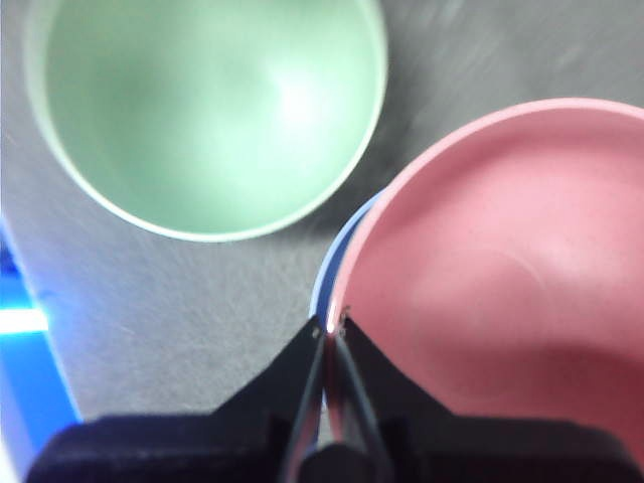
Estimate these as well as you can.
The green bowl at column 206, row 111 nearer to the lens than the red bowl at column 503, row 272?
no
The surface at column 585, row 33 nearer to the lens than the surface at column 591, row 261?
no
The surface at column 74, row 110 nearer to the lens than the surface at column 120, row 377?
yes
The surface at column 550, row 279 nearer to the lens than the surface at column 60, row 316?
yes
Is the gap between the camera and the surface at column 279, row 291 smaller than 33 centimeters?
yes
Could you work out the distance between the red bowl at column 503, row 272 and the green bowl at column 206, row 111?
18.6 centimeters
